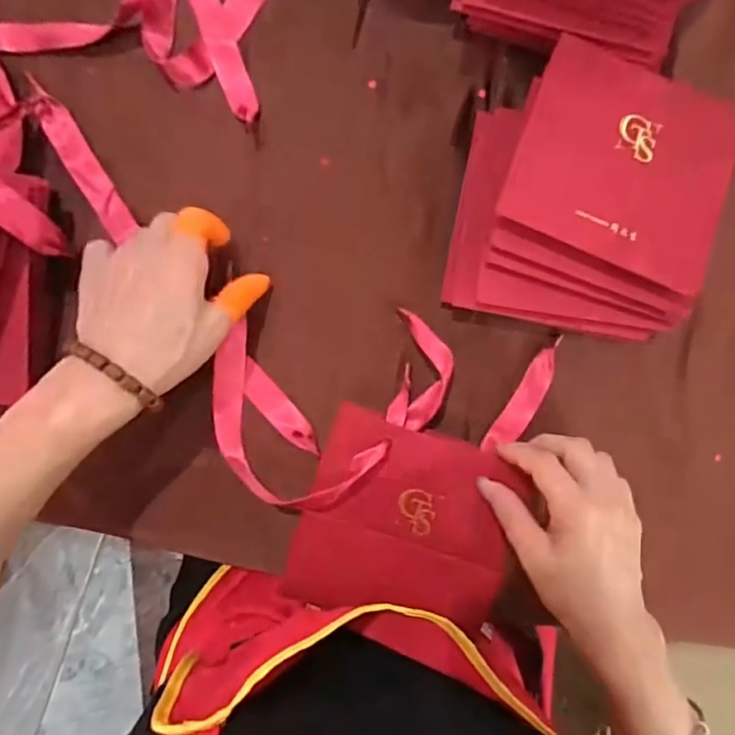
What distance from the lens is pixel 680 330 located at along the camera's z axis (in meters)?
0.377

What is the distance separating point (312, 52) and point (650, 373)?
33.5 centimetres

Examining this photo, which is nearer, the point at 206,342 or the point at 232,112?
the point at 206,342

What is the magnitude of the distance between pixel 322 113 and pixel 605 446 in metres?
0.321

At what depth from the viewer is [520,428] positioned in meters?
0.360

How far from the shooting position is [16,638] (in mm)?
908

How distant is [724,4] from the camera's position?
1.225 feet

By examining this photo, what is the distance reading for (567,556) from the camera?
11.46 inches

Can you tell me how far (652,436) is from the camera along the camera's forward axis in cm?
38.8

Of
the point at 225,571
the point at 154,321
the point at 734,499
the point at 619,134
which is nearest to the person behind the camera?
the point at 154,321

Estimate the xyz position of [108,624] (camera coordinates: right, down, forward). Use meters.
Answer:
(-0.409, 0.413, 0.904)

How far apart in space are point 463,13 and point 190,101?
0.192m

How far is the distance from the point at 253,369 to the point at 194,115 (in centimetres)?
17.5

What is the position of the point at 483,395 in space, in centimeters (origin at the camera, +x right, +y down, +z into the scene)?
(8.6, 2.1, 38.6)

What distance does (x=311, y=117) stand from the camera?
382 mm

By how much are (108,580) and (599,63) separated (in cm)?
95.8

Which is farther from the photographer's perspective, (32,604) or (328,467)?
(32,604)

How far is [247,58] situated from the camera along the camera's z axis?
37.8 cm

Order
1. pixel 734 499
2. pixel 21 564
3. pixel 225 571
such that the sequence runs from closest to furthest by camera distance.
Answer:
pixel 734 499
pixel 225 571
pixel 21 564

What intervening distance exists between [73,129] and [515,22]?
0.299 metres

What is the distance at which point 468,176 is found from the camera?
1.217 feet

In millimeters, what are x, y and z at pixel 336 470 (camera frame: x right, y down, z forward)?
(-18, 67, 349)

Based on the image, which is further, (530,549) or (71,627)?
(71,627)
